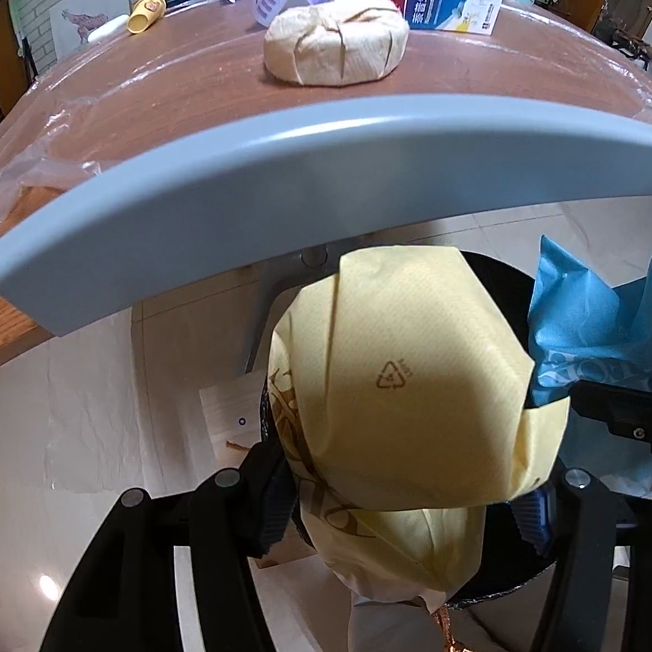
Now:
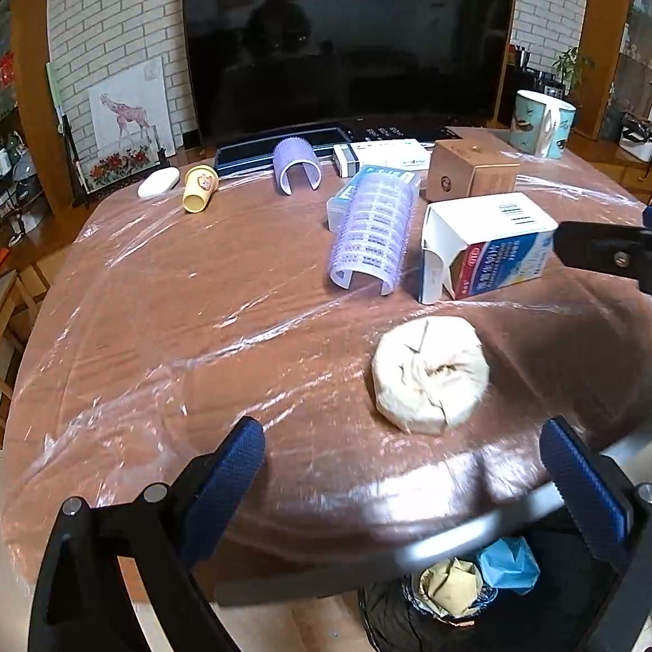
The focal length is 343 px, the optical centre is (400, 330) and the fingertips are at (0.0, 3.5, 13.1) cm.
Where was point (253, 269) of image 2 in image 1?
[181, 41]
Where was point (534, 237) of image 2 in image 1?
out of view
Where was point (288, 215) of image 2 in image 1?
[229, 13]
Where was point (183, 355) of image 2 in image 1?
[88, 98]
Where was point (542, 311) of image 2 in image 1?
[492, 48]
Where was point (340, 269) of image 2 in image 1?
out of view
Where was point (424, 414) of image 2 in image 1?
[315, 38]
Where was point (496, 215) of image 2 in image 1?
out of view
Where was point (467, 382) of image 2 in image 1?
[378, 25]
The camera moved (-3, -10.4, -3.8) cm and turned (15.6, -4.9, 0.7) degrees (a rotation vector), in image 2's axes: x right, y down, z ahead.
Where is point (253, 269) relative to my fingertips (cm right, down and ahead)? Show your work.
In image 1: (181, 41)
Lens distortion: too large to triangulate
Depth by eye ≈ 22.1 cm
Right of the camera ≈ -10.2 cm
Down from the camera ≈ -4.3 cm
Offset = (right, down, depth) - fingertips = (-10.2, -4.3, 22.1) - (0.0, 3.5, 13.1) = (-10.2, -7.8, 9.0) cm
Between the fingers? no
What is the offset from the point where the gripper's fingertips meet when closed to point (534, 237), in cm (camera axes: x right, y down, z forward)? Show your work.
In image 1: out of view, so can't triangulate
Depth by eye ≈ 19.4 cm
Right of the camera ≈ 8.2 cm
Down from the camera ≈ -5.7 cm
Offset = (right, down, depth) - fingertips = (8.2, -5.7, 19.4) - (0.0, 3.5, 13.1) = (8.2, -9.2, 6.3) cm
Between the fingers? no
